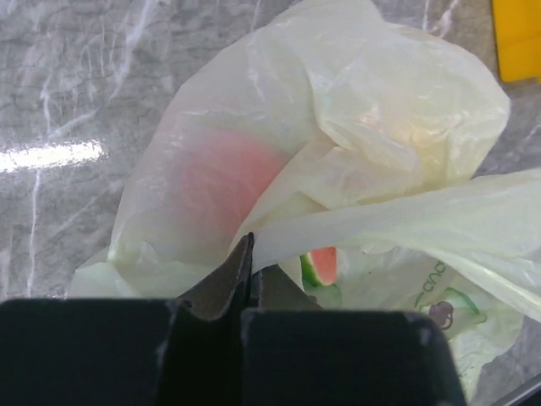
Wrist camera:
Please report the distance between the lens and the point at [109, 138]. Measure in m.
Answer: Looks like 0.205 m.
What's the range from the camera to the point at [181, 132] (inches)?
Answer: Depth: 7.9 in.
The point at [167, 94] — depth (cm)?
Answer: The camera is 21.7 cm from the point at [167, 94].
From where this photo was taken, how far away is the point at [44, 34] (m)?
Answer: I'd estimate 0.188 m.
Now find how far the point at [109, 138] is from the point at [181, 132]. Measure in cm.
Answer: Around 4.6 cm, point to point.
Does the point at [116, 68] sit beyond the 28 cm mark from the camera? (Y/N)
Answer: N
